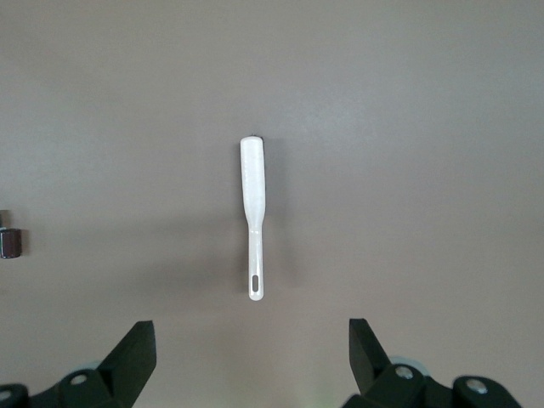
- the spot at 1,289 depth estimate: 64 centimeters.
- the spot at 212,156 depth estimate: 60 centimeters.
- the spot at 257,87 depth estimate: 58 centimeters.
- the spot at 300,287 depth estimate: 63 centimeters.
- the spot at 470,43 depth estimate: 57 centimeters.
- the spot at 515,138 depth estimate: 59 centimeters.
